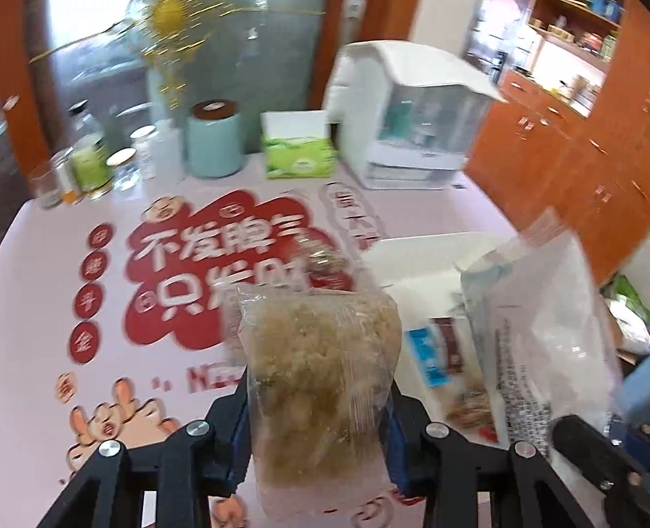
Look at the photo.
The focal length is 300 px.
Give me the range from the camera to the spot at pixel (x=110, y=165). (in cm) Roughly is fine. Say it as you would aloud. Forty-six centimetres.
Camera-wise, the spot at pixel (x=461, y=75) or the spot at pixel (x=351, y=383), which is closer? The spot at pixel (x=351, y=383).
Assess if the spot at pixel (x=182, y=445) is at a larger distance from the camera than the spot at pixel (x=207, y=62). No.
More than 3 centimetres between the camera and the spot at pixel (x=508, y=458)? Yes.
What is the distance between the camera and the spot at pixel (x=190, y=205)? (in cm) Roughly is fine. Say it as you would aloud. Forty-eight centimetres.
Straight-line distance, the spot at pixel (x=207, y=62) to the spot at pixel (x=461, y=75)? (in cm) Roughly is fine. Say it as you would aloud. Forty-seven centimetres.
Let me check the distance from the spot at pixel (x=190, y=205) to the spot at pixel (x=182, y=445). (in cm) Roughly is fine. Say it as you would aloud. Forty-nine centimetres.
